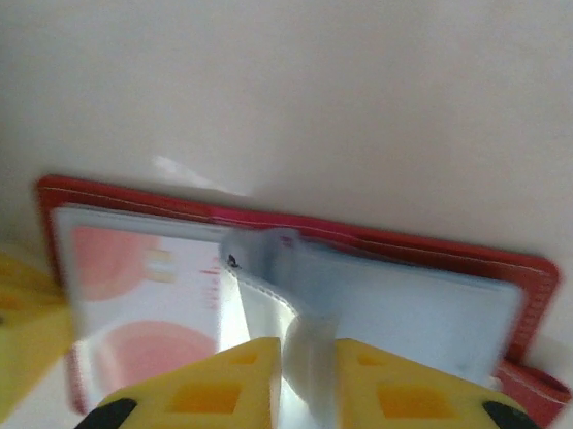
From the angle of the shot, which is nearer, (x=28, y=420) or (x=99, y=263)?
(x=99, y=263)

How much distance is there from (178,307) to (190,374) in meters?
0.062

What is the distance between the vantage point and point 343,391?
76 mm

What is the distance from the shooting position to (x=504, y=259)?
113 millimetres

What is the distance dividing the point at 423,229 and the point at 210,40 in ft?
0.252

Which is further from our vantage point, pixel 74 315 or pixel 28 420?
pixel 28 420

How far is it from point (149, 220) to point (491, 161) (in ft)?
0.326

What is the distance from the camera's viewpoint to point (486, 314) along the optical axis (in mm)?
115

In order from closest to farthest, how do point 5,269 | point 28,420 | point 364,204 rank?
point 364,204 < point 5,269 < point 28,420

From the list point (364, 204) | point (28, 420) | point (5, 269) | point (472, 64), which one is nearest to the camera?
point (472, 64)

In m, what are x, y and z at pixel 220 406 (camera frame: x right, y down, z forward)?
(-0.012, 0.034, 0.073)

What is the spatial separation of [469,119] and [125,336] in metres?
0.128

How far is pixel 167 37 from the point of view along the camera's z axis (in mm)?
104

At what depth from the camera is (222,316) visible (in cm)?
12.8

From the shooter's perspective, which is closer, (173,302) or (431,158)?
(431,158)

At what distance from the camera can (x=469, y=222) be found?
11.1 centimetres

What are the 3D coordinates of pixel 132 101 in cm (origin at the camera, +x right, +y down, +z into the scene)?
(-4.2, -3.1, 11.3)

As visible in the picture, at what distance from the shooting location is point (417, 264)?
0.118 meters

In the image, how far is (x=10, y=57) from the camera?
0.373 ft

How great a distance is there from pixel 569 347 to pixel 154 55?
150 millimetres

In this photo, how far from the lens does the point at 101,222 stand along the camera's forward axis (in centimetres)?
12.7

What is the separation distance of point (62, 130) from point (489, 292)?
13.3 cm

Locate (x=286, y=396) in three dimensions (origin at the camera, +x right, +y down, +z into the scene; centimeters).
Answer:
(0.0, 4.2, 9.3)
